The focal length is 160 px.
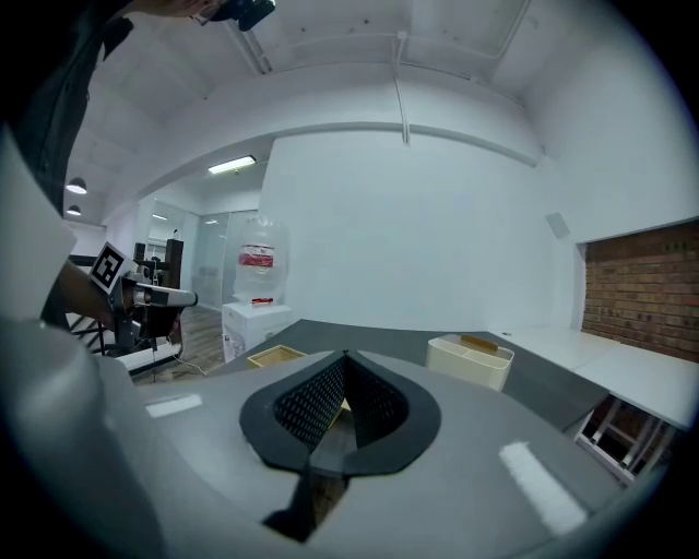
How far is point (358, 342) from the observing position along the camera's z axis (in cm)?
71.0

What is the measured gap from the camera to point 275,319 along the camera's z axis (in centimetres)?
76.6

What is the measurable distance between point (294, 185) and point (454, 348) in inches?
46.62

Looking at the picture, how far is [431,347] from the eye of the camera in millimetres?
383

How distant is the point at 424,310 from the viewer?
0.878 metres

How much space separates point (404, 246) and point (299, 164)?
0.885 m

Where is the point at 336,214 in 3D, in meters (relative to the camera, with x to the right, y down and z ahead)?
(-0.069, -0.362, 0.948)

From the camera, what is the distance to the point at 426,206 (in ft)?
2.882

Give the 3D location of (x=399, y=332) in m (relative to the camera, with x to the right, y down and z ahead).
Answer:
(0.274, 0.309, 0.845)

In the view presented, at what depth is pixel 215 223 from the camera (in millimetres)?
3126

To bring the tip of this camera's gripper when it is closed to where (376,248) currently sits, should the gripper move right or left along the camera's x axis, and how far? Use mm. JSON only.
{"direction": "right", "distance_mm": 164}

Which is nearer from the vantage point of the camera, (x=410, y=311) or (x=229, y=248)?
(x=410, y=311)

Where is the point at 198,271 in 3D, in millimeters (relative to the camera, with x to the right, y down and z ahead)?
(-3671, -97, 3216)

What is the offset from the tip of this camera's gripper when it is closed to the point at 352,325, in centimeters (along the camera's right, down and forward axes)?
(2.9, 24.2, 83.1)

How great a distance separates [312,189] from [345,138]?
451mm

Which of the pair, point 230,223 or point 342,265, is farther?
point 230,223

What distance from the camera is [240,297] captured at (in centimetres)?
72.5

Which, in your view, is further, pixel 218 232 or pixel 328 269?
pixel 218 232

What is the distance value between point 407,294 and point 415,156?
876mm

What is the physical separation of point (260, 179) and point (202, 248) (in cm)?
217.9

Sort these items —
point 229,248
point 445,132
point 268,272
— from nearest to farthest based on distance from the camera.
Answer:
point 268,272
point 445,132
point 229,248

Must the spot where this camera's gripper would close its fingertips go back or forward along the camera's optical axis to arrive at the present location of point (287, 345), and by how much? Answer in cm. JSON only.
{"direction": "forward", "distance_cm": 50.5}

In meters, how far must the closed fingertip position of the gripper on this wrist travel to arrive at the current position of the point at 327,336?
0.689

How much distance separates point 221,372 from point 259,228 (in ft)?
2.059

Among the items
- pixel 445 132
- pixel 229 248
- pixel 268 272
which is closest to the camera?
pixel 268 272

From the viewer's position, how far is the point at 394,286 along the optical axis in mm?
904

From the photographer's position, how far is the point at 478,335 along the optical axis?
0.746 meters
